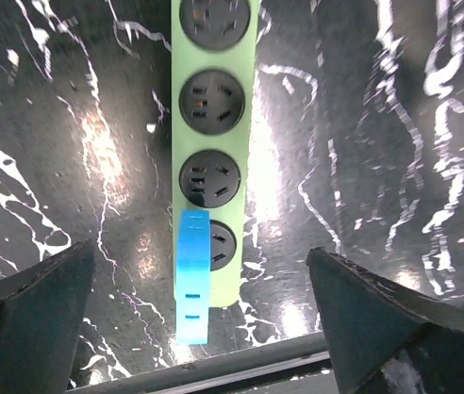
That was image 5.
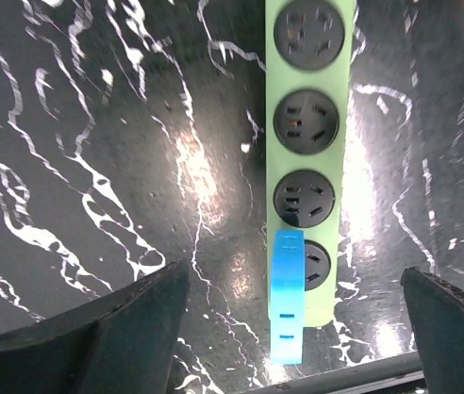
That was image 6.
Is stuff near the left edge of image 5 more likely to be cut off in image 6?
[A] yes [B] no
[B] no
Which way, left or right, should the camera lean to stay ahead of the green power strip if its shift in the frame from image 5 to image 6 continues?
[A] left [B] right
[B] right
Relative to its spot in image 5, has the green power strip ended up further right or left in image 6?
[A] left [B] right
[B] right
